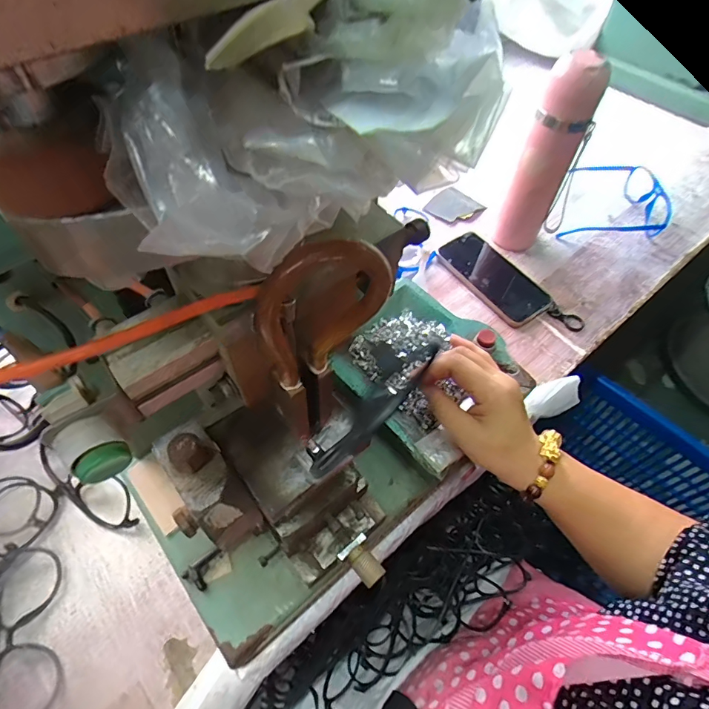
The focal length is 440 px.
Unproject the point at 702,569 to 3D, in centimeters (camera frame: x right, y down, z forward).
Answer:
(24.8, 15.3, 31.1)

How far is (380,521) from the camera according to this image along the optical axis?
0.370m

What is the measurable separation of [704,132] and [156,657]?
127.2cm

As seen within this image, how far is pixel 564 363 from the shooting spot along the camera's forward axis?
1.755 feet

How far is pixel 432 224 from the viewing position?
690 mm

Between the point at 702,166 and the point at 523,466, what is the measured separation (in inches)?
31.54

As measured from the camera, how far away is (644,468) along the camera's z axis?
986 millimetres

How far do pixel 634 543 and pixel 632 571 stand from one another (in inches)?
0.98

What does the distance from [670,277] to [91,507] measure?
30.72 inches

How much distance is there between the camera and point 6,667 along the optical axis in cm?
35.0

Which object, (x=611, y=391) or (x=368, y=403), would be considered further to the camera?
(x=611, y=391)

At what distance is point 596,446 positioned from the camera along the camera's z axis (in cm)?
107.3

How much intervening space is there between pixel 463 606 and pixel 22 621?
1.384 feet

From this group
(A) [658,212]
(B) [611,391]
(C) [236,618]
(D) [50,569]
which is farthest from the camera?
(B) [611,391]

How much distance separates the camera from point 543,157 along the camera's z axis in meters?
0.536

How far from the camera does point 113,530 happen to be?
1.350 ft

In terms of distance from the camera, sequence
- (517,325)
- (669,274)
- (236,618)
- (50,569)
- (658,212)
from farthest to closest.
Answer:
(658,212) → (669,274) → (517,325) → (50,569) → (236,618)

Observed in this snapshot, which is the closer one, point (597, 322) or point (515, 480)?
point (515, 480)

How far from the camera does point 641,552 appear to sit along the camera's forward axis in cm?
34.3

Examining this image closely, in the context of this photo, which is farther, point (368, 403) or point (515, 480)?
point (368, 403)

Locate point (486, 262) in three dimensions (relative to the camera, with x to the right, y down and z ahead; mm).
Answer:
(187, -129, 616)

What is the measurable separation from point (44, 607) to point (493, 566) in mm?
473

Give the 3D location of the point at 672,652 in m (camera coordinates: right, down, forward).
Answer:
(0.175, 0.164, 0.241)
